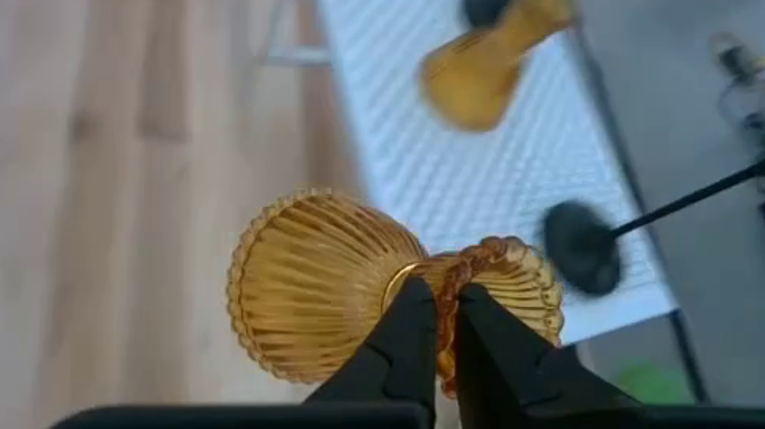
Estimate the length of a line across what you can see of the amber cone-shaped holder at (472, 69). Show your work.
Real size ~ 9.9 cm
Edges: (438, 109), (569, 7)
Apparent size = sqrt((569 - 438)**2 + (109 - 7)**2) = 166 px
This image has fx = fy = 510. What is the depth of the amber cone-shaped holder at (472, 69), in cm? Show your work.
Depth = focal length * real size / apparent size = 510 * 9.9 / 166 = 30.4 cm
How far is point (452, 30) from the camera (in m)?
0.38
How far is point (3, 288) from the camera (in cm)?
31.2
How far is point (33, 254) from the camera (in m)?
0.33
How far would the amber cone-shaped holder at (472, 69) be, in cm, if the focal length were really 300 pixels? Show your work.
Depth = focal length * real size / apparent size = 300 * 9.9 / 166 = 17.9 cm
